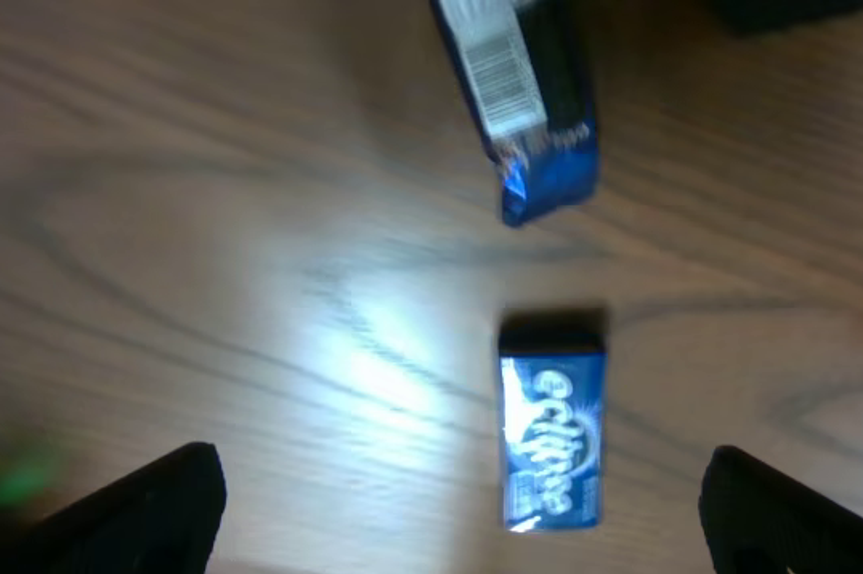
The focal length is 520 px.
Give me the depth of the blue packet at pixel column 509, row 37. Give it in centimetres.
The depth is 14 cm.

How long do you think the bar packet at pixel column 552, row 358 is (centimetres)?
Best guess, 8 cm.

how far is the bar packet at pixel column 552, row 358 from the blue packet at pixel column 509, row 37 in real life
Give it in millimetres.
Estimated: 101 mm.

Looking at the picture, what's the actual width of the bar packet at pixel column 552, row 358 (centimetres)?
4 cm wide.

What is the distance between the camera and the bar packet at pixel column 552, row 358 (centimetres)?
That's 18 cm.

